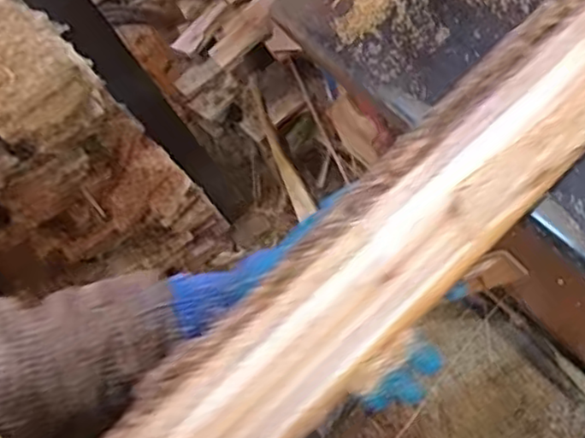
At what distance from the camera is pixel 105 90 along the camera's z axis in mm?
813

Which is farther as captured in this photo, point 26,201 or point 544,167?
point 26,201

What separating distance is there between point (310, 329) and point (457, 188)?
0.404 ft

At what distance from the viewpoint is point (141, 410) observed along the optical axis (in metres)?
0.37

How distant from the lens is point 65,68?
67.4 centimetres

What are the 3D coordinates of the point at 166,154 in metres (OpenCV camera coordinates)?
(-0.155, -0.087, 0.931)

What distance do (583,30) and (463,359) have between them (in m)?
0.95

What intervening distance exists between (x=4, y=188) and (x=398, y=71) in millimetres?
460

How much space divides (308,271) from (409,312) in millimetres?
97

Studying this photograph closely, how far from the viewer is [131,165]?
0.92m

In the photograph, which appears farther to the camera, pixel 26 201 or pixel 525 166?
pixel 26 201

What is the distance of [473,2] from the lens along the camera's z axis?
0.52 metres

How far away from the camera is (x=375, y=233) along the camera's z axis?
15.09 inches

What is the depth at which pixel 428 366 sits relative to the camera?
42.3 cm

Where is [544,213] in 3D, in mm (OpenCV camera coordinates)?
(184, -3, 455)

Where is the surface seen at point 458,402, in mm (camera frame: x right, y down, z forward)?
(322, 353, 1240)

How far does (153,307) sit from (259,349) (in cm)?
8.2

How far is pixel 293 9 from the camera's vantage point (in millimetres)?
565

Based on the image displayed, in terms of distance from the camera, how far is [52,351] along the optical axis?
41.4 cm

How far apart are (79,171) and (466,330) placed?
76.0 cm
